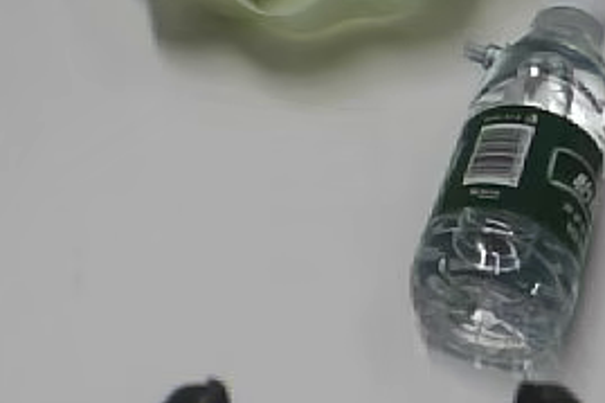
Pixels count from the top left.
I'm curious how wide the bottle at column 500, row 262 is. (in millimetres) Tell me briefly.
The span of the bottle at column 500, row 262 from edge to edge is 54 millimetres.
